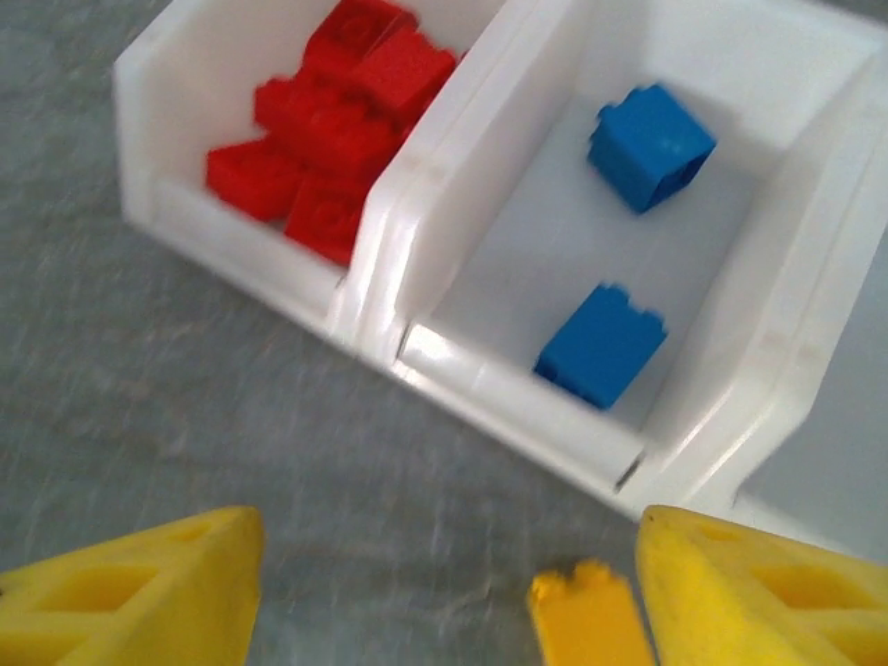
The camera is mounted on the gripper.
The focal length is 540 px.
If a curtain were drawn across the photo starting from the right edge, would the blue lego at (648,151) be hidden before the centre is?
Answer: Yes.
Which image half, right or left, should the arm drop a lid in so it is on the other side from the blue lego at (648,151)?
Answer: Left.
